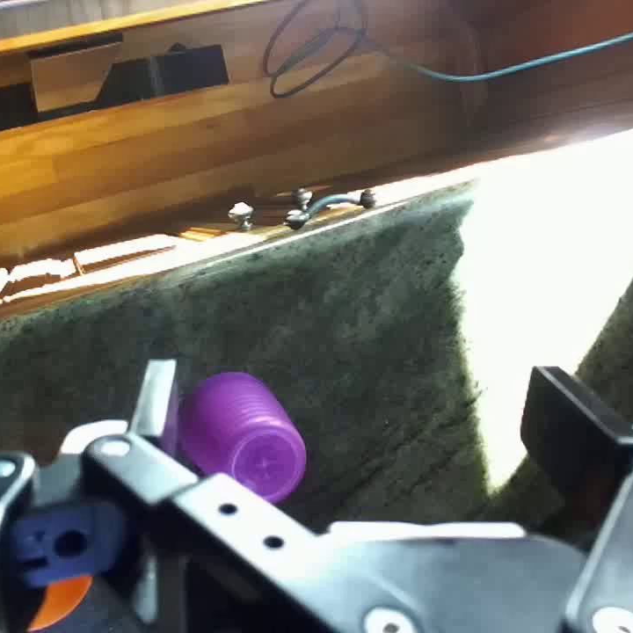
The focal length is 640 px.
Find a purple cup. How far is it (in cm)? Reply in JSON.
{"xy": [242, 440], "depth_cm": 38.8}
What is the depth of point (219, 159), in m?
1.373
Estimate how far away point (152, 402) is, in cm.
13.6
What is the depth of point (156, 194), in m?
1.360
